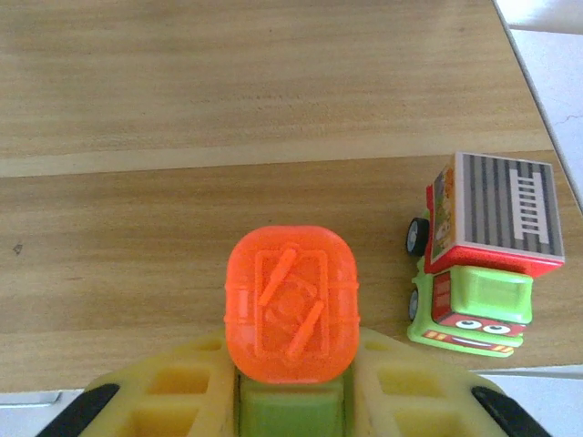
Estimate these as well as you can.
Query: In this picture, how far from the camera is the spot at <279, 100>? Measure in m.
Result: 0.154 meters or so.
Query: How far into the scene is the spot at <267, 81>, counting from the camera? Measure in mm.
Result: It's 159 millimeters away.
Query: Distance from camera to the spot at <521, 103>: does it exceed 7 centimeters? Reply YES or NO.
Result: YES
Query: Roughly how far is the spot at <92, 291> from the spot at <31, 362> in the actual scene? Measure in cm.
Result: It comes to 2.7 centimeters.
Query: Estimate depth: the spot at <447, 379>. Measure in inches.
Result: 2.6 inches from the camera.
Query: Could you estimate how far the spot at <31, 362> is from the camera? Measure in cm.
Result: About 11.3 centimeters.
